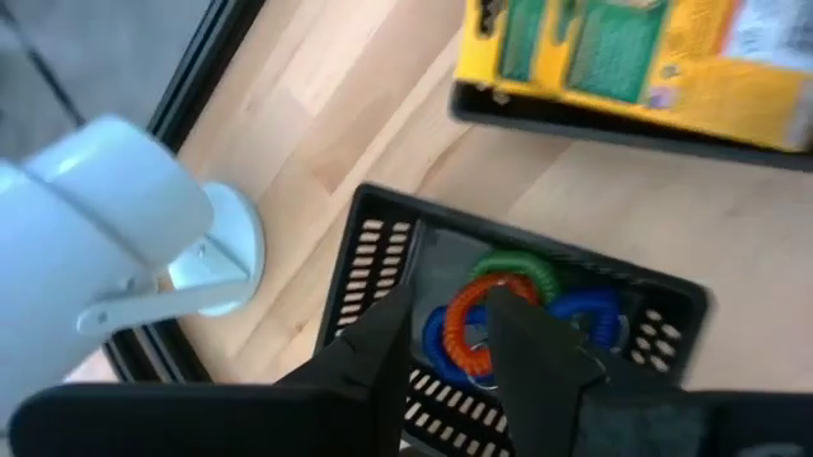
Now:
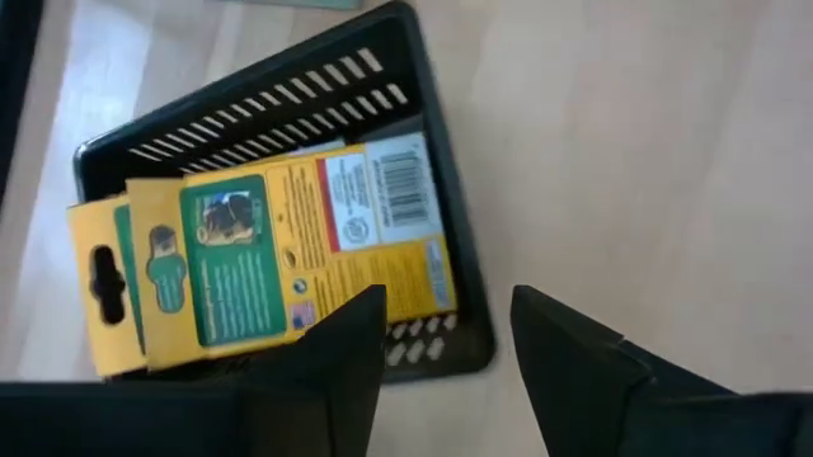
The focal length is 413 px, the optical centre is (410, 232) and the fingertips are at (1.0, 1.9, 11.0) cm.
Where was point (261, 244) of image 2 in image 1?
[651, 19]
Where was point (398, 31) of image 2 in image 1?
out of view
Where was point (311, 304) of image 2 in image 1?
[672, 91]
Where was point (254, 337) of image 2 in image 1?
[607, 96]
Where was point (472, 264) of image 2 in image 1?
out of view
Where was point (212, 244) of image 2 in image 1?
[611, 2]
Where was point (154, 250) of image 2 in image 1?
out of view
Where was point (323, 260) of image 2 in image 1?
[702, 57]
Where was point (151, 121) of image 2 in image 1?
out of view
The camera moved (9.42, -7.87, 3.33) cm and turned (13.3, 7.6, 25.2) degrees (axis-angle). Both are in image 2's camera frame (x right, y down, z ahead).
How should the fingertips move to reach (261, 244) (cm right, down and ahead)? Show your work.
Match in image 1: (651, 19)
Lens distortion: small
Corrected for the turn = (651, 19) rotated by (-13.3, -7.6, -25.2) degrees = (488, 77)
Shift in x = 488 - 261 = 227 px
Pixels from centre = 488 - 410 = 78 px
Depth = (focal length · move right - pixels from centre · move ahead) / shift = (413 · 9.42 - 78 · 3.33) / 227 = (3890.46 - 259.74) / 227 = 3630.72 / 227 = 16.0 cm
Right of the camera = (x - centre x) · depth / focal length = (261 - 410) · 16.0 / 413 = -5.8 cm
Down from the camera = (y - centre y) · depth / focal length = (244 - 232) · 16.0 / 413 = 0.5 cm
From the fingertips = (right, down, depth) - fingertips = (-5.8, 0.5, 16.0) - (1.0, 1.9, 11.0) = (-6.8, -1.4, 5.0) cm
Between the fingers? no
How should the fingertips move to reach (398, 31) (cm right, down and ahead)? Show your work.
Match in image 1: out of view, so can't triangulate
Depth ≈ 12.5 cm
Right of the camera = (x - centre x) · depth / focal length = (398 - 410) · 12.5 / 413 = -0.4 cm
Down from the camera = (y - centre y) · depth / focal length = (31 - 232) · 12.5 / 413 = -6.1 cm
From the fingertips = (right, down, depth) - fingertips = (-0.4, -6.1, 12.5) - (1.0, 1.9, 11.0) = (-1.4, -8.0, 1.5) cm
Between the fingers? no
